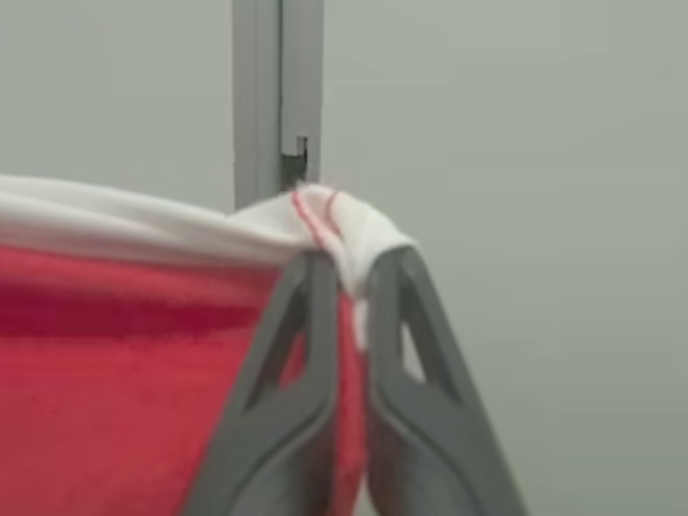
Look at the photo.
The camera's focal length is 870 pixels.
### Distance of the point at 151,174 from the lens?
It's 67.7cm away.

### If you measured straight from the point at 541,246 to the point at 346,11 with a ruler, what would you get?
roughly 22.7cm

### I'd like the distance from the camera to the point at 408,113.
I'd estimate 63.4cm.

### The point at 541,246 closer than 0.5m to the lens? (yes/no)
No.

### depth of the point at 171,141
Looks like 67.1cm.

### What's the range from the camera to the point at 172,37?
The camera is 64.4cm from the point at 172,37.

